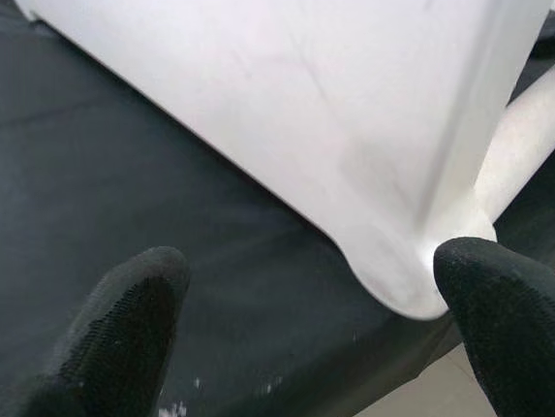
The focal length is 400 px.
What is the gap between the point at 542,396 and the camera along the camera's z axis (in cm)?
6.4

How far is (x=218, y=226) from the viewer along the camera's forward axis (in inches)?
9.21

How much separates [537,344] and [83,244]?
22.1cm

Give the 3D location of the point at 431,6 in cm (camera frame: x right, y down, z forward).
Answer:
(4.6, -6.0, 11.7)

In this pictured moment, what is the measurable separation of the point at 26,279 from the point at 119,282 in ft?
0.539

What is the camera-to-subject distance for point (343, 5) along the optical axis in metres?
0.139

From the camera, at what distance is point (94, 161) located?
0.922 ft

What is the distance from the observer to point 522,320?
70 mm

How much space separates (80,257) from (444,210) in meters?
0.187

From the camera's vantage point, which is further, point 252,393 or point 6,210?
point 6,210

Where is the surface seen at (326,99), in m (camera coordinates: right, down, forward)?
(0.021, -0.046, 0.167)

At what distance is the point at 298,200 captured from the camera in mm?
224

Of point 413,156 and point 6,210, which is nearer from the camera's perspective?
point 413,156

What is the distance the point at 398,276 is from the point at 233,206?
0.107m

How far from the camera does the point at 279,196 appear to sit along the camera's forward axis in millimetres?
238

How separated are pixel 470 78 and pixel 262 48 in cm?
9.6

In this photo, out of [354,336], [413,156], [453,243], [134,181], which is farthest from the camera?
[134,181]

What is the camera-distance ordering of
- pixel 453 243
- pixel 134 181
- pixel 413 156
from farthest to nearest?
1. pixel 134 181
2. pixel 413 156
3. pixel 453 243

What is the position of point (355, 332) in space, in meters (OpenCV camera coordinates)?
(0.040, 0.063, 0.198)

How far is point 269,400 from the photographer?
18.2 centimetres

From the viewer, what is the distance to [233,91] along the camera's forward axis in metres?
0.219

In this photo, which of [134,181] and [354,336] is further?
[134,181]
